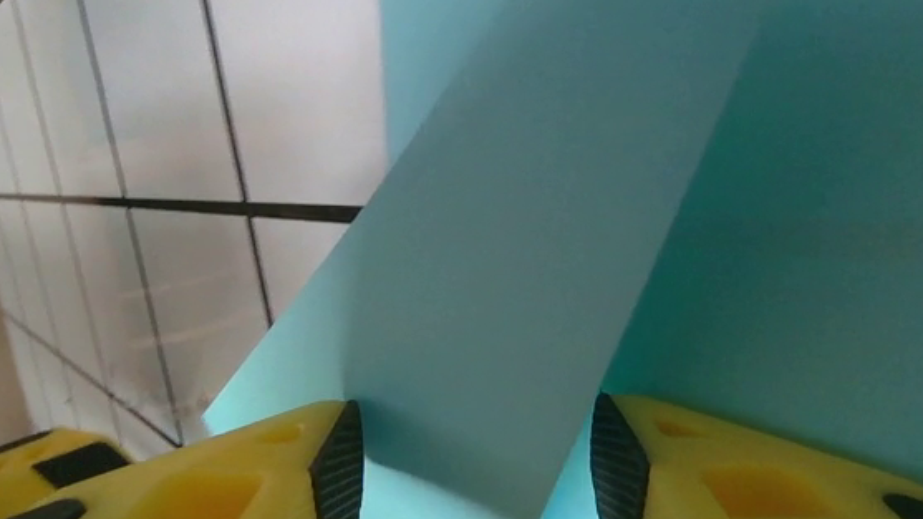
Query: Is the gripper lined up with the paper plane at (562, 199) to within 20 millimeters? (yes/no)
Result: no
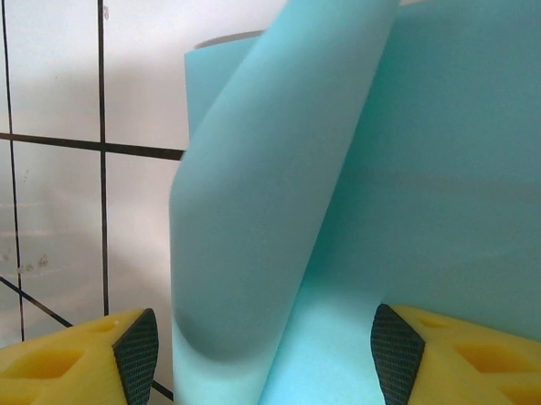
Query: Is the gripper lined up with the paper at (269, 198) to within 20 millimeters? (yes/no)
Result: no
